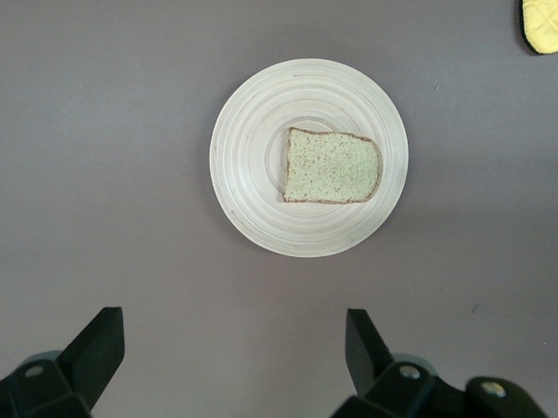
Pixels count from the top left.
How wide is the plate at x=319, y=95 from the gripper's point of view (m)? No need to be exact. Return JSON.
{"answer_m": 0.30}
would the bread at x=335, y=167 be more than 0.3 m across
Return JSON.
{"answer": false}
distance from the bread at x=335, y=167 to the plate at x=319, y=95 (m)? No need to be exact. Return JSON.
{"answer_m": 0.11}
